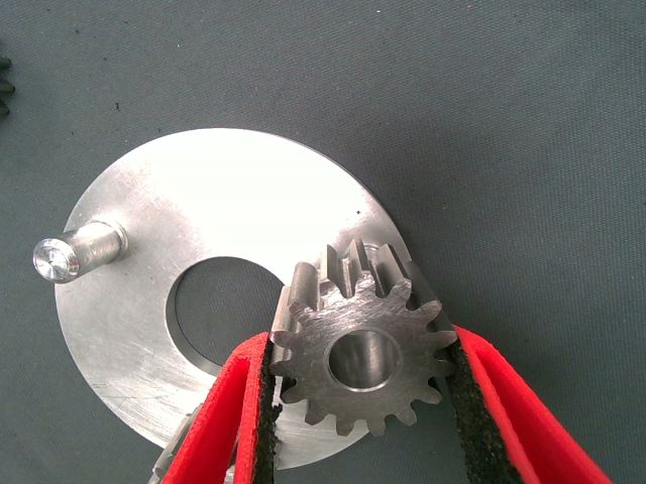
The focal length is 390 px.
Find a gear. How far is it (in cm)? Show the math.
Position in the image: (357, 335)
Endpoints: (271, 335), (453, 341)
Span in the image = sqrt((453 - 271)^2 + (341 - 335)^2) = 182 px
Real span ≈ 3.8 cm
Distance = focal length * real span / span in the image = 390 * 3.8 / 182 = 8.1 cm
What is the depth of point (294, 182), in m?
0.128
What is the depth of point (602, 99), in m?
0.120
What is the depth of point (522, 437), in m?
0.070
